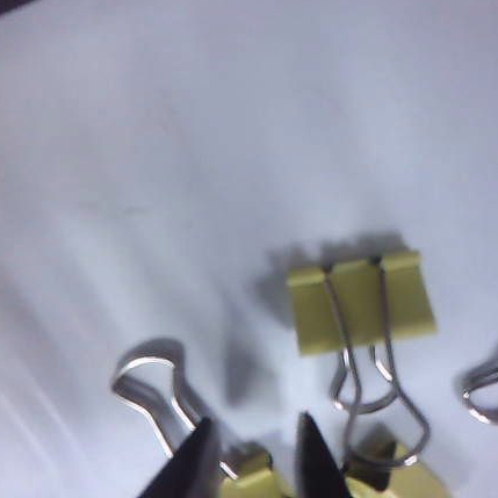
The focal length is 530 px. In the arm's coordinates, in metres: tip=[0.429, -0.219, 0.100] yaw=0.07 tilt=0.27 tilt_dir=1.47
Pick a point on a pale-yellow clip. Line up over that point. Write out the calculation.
Pale-yellow clip: at (251, 477)
Going straight down, the gripper lands at: (263, 395)
Error right in the image ≈ -0.002 m
Error up in the image ≈ -0.019 m
Image right, in the arm's axes = (cos(yaw), sin(yaw)) = (cos(0.07), sin(0.07)) = (0.998, 0.070)
Image up, in the arm's axes = (-sin(yaw), cos(yaw)) = (-0.070, 0.998)
Move = error right × image right + error up × image up = -0.002 × (0.998, 0.070) + (-0.019) × (-0.070, 0.998) = (-0.001, -0.019) m
Target = tip + move = (0.429, -0.219) + (-0.001, -0.019) = (0.428, -0.238) m
Distance to move = √((-0.001)² + (-0.019)²) = 0.019 m
Lined up already (within 0.02 m)? 0.019 < 0.02, so yes
